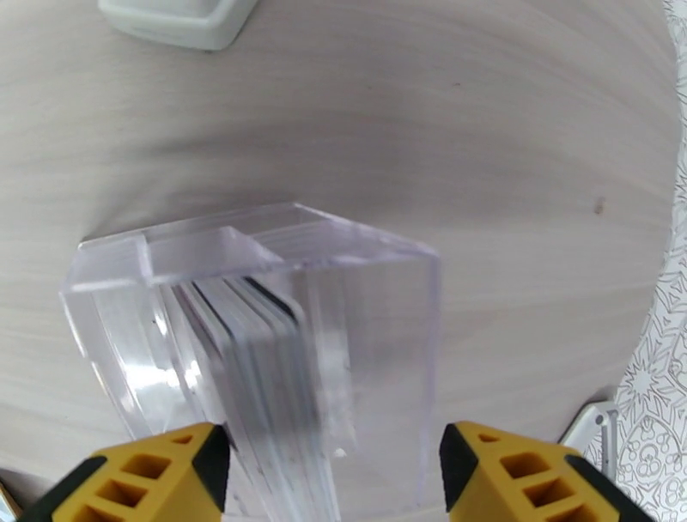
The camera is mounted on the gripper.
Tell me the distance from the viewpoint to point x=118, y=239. 11.5 cm.
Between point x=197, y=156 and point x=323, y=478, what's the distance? 11.1 cm.
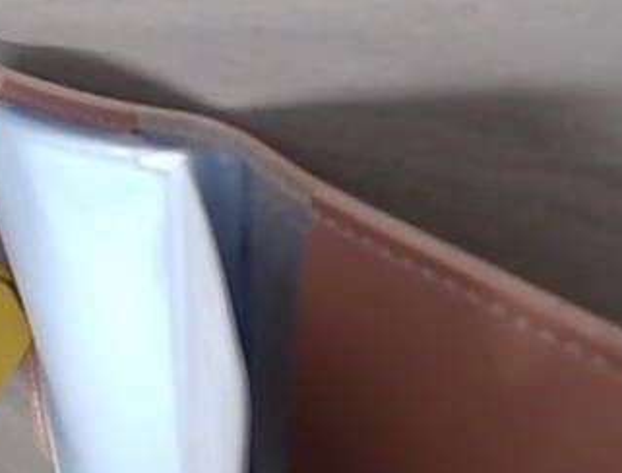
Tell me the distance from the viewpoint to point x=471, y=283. 8.8 cm.
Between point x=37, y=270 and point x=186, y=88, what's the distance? 5.0 cm.
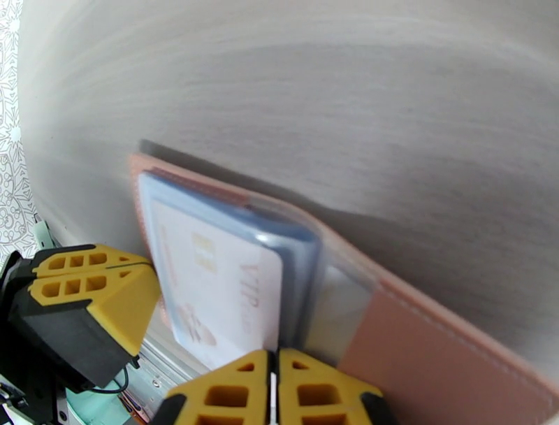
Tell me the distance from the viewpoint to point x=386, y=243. 6.6 cm.
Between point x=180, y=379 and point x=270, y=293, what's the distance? 19.2 cm.
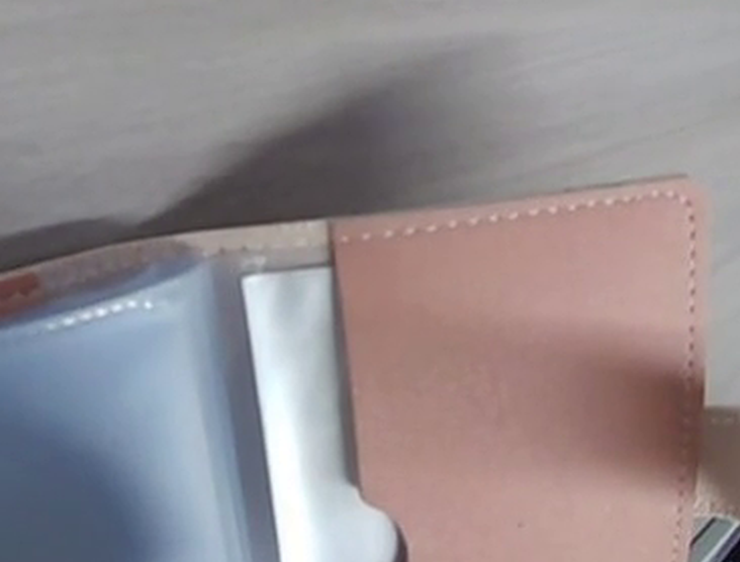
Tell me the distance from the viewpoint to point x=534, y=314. 12.6 cm.
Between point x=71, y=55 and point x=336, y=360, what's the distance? 5.6 cm.
